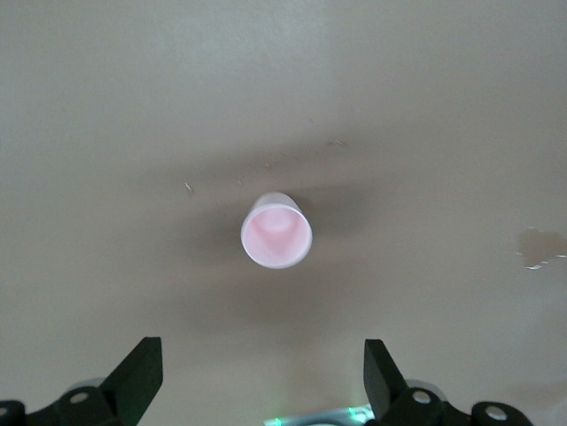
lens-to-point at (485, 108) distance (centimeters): 42.6
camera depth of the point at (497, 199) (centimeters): 47.1
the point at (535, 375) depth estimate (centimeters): 60.2
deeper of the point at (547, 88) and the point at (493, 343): point at (493, 343)
